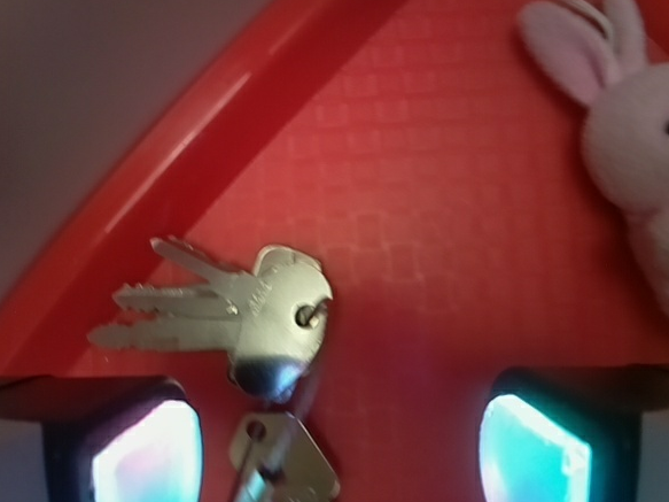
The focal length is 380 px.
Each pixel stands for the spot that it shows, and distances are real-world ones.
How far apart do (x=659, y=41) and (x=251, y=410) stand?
0.154m

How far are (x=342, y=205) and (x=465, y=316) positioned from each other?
0.043 meters

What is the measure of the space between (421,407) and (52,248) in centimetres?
10.1

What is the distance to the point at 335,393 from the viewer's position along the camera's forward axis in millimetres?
95

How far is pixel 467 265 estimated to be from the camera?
9.7cm

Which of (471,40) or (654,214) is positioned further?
(471,40)

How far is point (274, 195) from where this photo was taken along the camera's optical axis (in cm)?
10.2

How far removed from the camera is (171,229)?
0.326ft

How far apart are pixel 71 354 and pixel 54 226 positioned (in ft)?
0.118

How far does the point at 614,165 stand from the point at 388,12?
0.071 meters

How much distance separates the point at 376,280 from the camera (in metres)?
0.098

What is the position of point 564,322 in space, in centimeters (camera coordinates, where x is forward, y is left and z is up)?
(9.4, -5.9, -1.8)

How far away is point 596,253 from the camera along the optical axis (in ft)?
0.315

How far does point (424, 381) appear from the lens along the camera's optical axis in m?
0.094

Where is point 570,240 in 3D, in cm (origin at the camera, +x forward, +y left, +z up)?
(9.7, -6.1, 0.3)

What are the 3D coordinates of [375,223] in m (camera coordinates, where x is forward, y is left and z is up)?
(0.099, -0.011, 0.007)

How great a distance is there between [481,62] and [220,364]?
0.107 meters

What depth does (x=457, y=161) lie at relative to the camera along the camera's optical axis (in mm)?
100

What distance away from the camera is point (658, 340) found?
9.3 cm

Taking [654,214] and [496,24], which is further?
[496,24]
